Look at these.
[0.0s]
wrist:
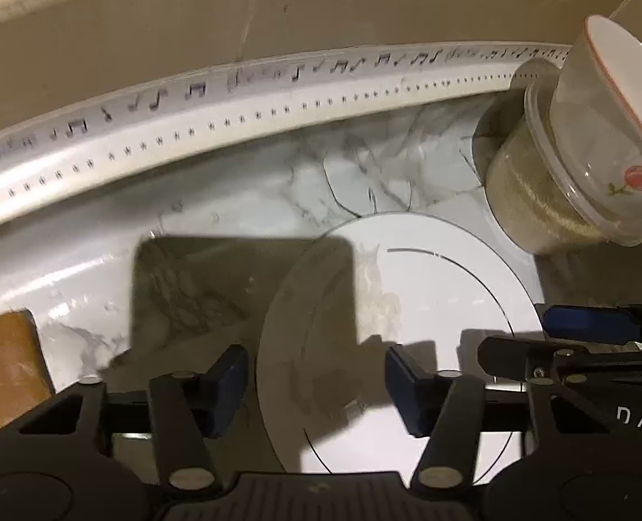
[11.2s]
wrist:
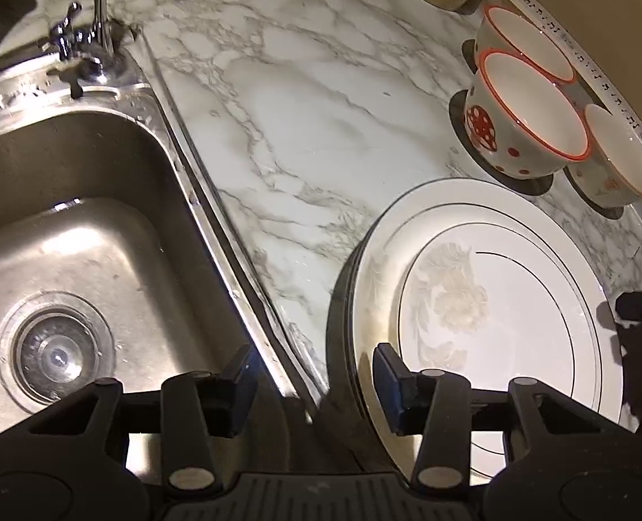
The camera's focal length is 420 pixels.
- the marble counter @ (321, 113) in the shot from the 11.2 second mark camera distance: 11.7 in.
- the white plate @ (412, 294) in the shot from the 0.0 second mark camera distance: 8.3 in.
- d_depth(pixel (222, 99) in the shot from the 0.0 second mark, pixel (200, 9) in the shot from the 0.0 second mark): 1.6 in.
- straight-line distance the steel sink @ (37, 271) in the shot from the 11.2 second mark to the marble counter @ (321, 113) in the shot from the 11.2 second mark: 11.3 in.
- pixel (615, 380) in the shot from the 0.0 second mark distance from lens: 4.6 in.
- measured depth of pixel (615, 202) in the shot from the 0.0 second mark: 6.6 in.
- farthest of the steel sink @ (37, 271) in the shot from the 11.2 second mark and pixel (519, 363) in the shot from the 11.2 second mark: The steel sink @ (37, 271) in the shot from the 11.2 second mark.
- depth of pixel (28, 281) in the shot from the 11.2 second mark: 12.5 in.
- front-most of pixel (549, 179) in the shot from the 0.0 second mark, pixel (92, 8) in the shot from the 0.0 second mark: Pixel (92, 8) in the shot from the 0.0 second mark.
